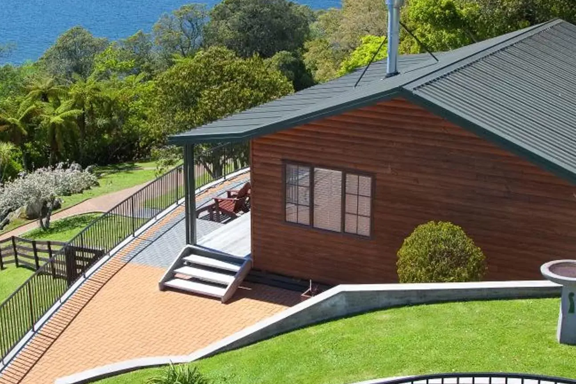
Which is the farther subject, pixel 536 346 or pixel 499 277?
pixel 499 277

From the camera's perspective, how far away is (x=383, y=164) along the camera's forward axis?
52.8ft

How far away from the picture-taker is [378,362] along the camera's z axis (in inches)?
453

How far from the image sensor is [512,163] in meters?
15.0

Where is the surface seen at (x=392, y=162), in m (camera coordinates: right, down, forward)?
(1.98, -0.56, 16.00)

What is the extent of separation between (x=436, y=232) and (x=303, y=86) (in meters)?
44.5

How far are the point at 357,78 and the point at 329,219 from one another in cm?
464

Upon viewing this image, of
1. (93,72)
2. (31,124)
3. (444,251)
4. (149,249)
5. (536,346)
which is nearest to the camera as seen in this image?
(536,346)

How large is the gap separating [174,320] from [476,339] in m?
6.93

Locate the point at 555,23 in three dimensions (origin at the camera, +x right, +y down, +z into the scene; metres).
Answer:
(7.86, -4.95, 24.87)

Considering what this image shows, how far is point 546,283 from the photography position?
1334 cm

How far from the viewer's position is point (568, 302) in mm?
11241

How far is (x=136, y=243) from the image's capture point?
20885 millimetres

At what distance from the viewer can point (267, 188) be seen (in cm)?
1756

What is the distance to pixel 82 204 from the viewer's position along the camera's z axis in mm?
34863

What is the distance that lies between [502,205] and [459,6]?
60.0ft

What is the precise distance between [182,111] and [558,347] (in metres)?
20.0

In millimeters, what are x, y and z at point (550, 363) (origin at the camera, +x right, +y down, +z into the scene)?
(3339, 2179, 10734)

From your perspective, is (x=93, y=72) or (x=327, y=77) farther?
(x=93, y=72)

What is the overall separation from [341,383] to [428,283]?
3.63 m

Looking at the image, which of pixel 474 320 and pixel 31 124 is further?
pixel 31 124

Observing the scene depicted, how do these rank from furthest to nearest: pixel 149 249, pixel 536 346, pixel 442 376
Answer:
pixel 149 249 > pixel 536 346 > pixel 442 376

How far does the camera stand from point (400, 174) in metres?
16.0
